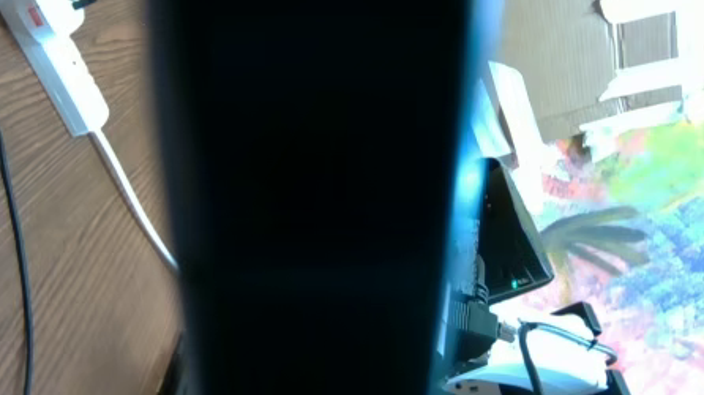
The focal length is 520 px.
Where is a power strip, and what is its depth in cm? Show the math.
Location: (33, 0)
Opposite edges: (19, 43), (78, 9)
Apparent span = sqrt((78 - 19)^2 + (43 - 9)^2) = 68 px
Real span ≈ 6.6 cm
Depth = focal length * real span / apparent span = 520 * 6.6 / 68 = 50.5 cm
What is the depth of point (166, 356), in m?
0.61
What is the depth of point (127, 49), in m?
0.72
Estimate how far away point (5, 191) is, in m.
0.44
